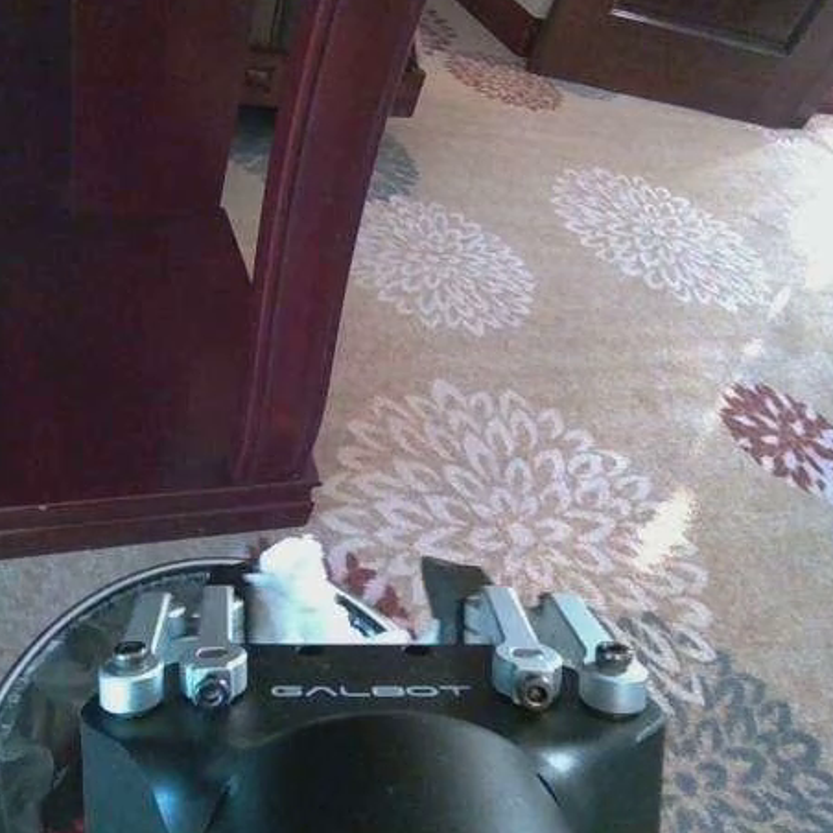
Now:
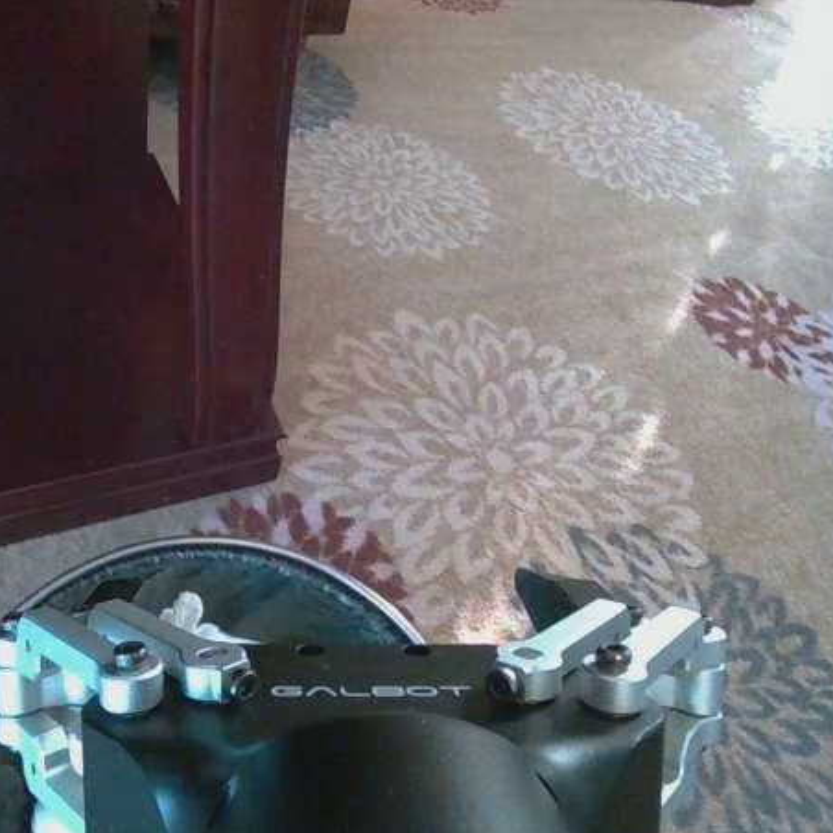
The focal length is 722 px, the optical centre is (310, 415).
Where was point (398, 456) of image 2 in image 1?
[424, 517]
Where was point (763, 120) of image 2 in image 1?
[804, 239]
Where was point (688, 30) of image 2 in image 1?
[737, 146]
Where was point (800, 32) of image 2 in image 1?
out of view
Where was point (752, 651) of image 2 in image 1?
[754, 753]
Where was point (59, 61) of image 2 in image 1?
[154, 118]
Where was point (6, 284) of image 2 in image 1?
[79, 312]
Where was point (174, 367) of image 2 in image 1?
[224, 407]
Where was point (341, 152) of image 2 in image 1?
[398, 225]
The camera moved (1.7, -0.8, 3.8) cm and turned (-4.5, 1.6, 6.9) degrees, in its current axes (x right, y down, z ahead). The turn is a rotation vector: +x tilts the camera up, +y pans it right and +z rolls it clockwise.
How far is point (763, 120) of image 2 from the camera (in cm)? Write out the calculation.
In image 1: (804, 239)
Lens distortion: small
With the camera's turn undone = (804, 239) rotated by (4.5, -1.6, -6.9) degrees = (759, 124)
Shift in x = 759 - 763 = -4 px, too small to triangulate
Depth by eye ≈ 144.9 cm
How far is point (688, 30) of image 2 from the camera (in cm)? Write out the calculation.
In image 1: (737, 146)
Lens distortion: small
With the camera's turn undone = (737, 146) rotated by (4.5, -1.6, -6.9) degrees = (686, 34)
Shift in y = 34 - 30 = 4 px, too small to triangulate
Depth by eye ≈ 171.2 cm
